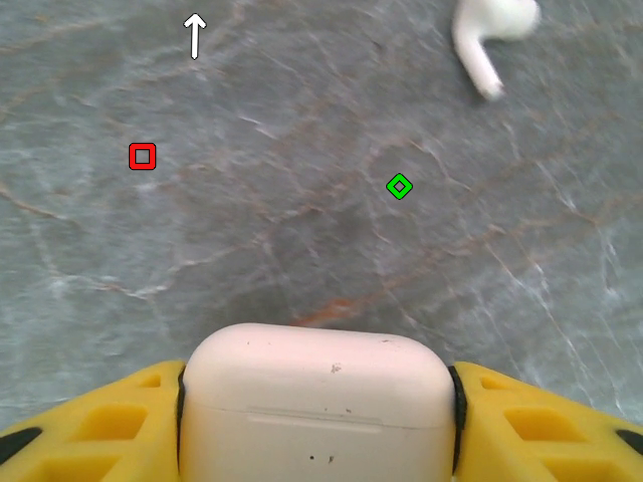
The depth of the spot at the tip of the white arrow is 0.117 m.
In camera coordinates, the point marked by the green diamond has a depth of 0.120 m.
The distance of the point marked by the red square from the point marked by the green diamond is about 0.078 m.
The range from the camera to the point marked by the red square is 0.117 m.
